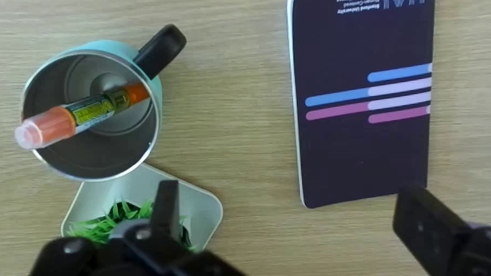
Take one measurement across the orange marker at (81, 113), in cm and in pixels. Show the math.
True size ≈ 1.9 cm
Edge pixels: (77, 102), (87, 128)
Size in pixels = √((87 - 77)² + (128 - 102)²) = 28 px
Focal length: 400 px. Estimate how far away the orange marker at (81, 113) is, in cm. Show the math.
Distance from the camera = focal length · true size / size in pixels = 400 · 1.9 / 28 = 27.1 cm
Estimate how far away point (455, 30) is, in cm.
36.8
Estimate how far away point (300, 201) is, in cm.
41.2
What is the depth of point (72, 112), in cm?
26.7
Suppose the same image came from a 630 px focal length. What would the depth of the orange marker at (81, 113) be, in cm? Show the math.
Distance from the camera = focal length · true size / size in pixels = 630 · 1.9 / 28 = 42.8 cm
